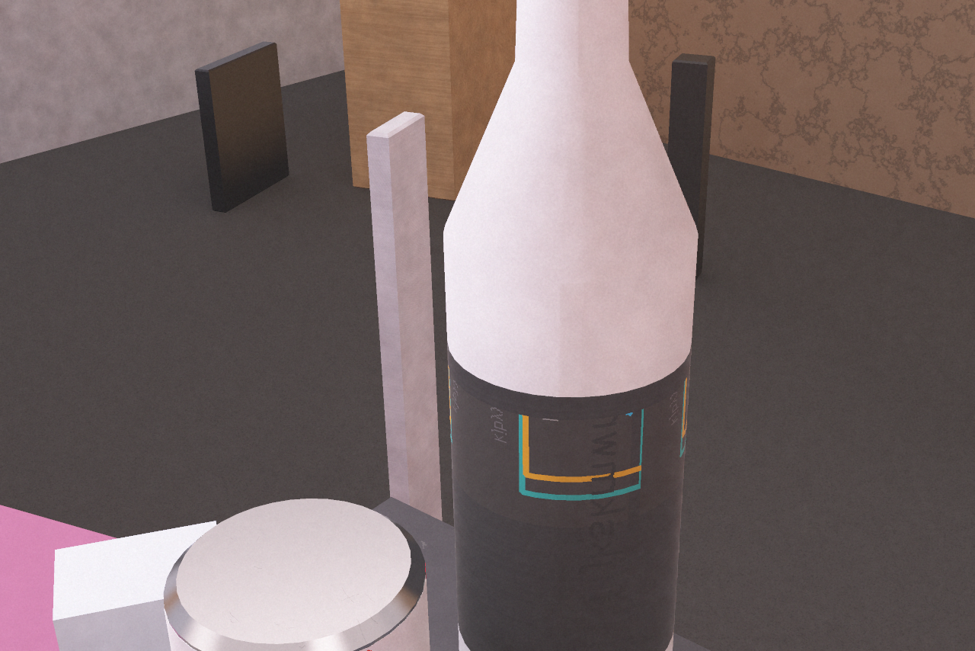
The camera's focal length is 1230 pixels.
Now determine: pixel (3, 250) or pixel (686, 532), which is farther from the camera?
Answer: pixel (3, 250)
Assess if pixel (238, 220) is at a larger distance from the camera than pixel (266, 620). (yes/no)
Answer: yes
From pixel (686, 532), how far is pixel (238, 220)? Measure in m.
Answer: 1.70
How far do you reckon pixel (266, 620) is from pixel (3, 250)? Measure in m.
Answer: 3.00
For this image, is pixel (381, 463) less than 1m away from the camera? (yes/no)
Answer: no
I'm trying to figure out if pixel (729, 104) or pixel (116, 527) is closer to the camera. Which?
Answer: pixel (116, 527)
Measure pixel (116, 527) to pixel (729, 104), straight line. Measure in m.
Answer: 2.22
